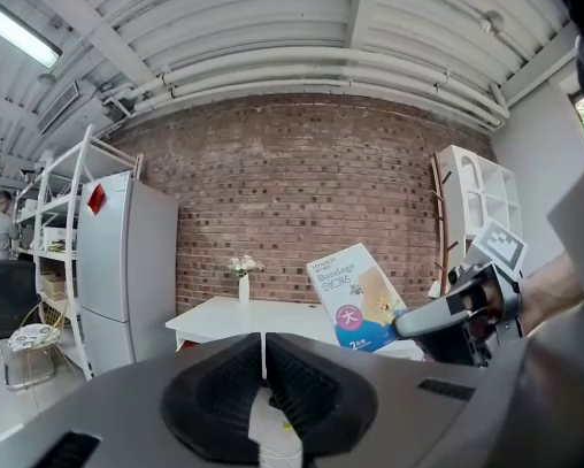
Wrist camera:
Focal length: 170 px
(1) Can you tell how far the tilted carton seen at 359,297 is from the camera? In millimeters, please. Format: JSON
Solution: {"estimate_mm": 195}
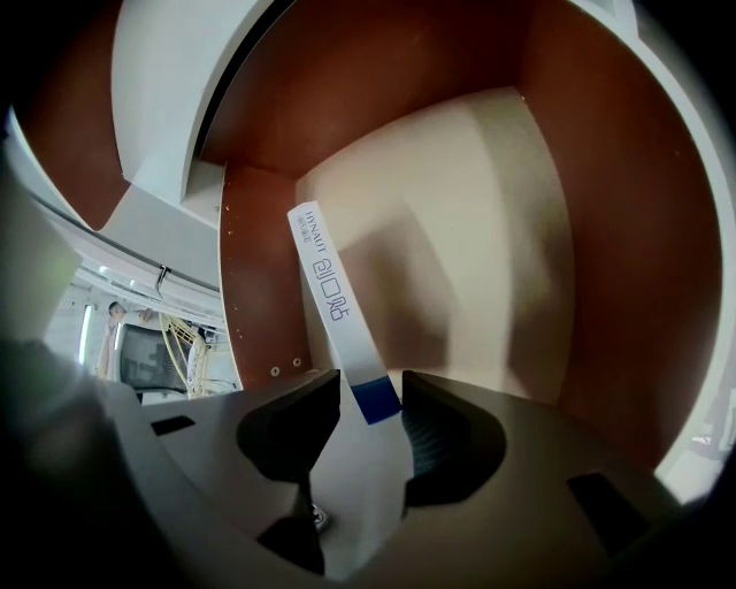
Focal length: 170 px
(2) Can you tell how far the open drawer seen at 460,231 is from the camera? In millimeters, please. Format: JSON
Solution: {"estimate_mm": 110}
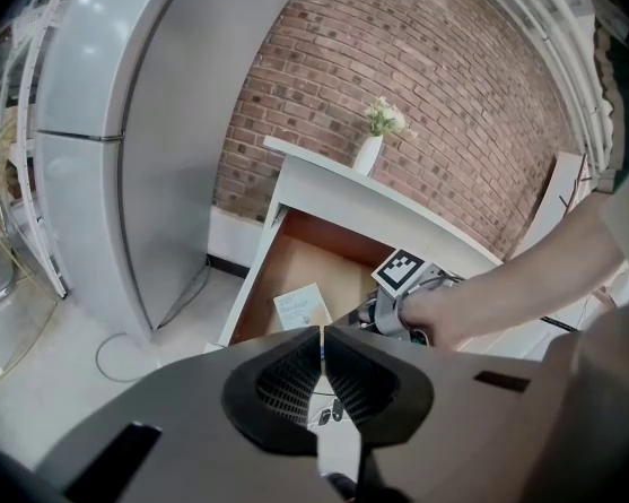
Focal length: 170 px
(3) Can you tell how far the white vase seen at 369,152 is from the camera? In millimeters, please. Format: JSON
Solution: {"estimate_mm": 613}
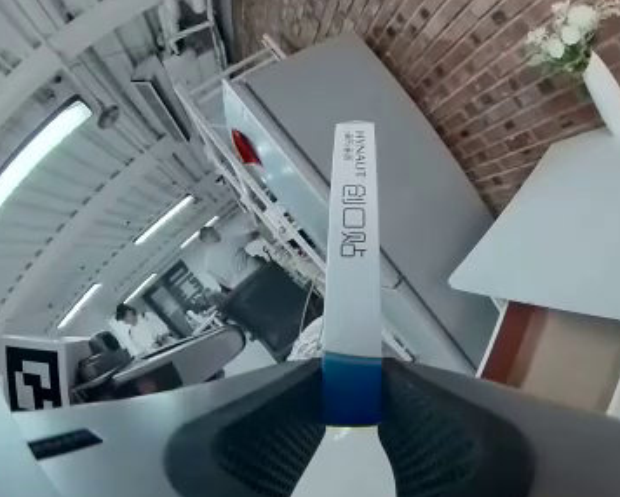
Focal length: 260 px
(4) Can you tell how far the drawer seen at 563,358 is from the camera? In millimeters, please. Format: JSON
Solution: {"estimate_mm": 370}
